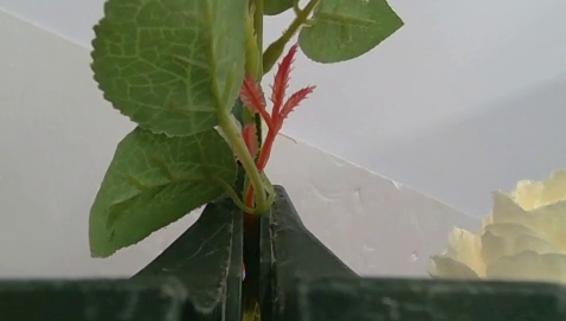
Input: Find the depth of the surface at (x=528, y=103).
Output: 45.3 cm
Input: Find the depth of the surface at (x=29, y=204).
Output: 38.4 cm
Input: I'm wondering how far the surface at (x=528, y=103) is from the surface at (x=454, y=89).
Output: 7.0 cm
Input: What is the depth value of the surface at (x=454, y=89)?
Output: 44.4 cm
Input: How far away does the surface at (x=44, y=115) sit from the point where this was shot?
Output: 39.2 cm
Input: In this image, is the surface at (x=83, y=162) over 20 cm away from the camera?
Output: Yep
